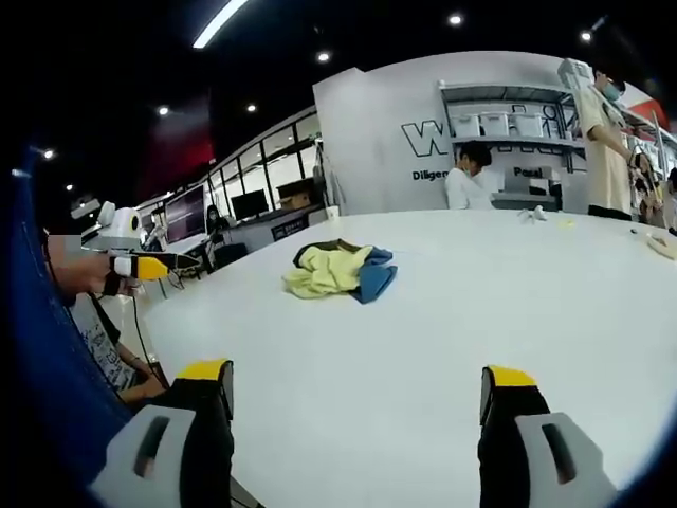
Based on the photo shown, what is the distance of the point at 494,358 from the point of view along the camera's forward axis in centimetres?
20.3

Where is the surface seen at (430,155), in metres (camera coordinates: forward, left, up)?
(2.423, -0.959, 1.366)

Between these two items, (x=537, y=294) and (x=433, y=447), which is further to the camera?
(x=537, y=294)

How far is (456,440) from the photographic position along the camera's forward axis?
0.427 ft

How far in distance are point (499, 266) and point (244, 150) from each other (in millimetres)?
5626

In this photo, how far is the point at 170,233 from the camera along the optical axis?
852mm

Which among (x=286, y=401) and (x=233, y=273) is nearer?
(x=286, y=401)

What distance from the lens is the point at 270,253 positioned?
85.6 centimetres

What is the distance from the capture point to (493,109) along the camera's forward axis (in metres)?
1.75

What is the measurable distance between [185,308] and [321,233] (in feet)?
2.21

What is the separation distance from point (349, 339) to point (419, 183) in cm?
273.9

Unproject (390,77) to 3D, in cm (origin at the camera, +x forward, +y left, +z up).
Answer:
(212.9, -49.8, 244.3)

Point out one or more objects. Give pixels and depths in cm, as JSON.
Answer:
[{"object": "garment", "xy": [342, 269], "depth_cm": 45.2}]

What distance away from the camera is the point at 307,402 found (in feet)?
0.67

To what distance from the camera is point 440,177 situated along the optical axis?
8.104 feet

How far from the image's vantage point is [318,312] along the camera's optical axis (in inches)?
14.95

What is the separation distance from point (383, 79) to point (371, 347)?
10.489ft

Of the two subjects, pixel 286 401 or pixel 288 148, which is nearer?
pixel 286 401
